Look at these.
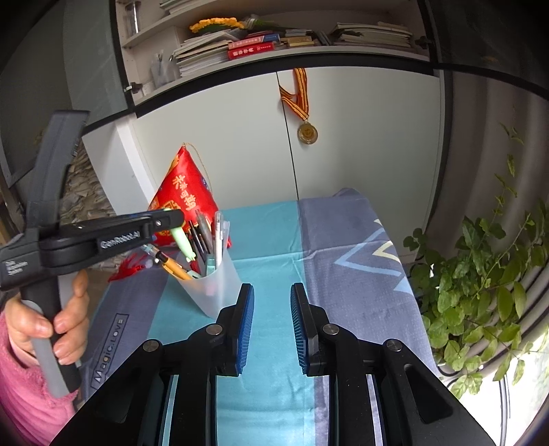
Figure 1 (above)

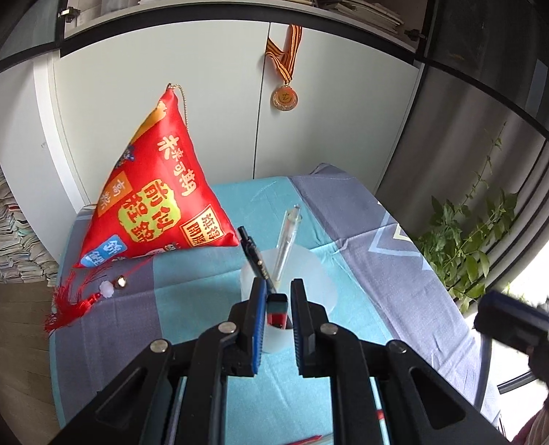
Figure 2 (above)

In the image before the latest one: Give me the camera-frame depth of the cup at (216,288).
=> Depth: 24.0 cm.
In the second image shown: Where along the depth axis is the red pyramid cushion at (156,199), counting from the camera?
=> The red pyramid cushion at (156,199) sits about 20.1 cm away.
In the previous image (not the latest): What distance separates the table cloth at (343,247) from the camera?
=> I'd estimate 34.1 cm.
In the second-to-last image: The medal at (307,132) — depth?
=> Approximately 55.0 cm.
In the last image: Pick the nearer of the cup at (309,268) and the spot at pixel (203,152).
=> The cup at (309,268) is closer to the camera.
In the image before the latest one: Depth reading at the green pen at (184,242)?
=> Depth: 21.4 cm.
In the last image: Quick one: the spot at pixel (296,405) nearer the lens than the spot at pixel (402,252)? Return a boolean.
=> true
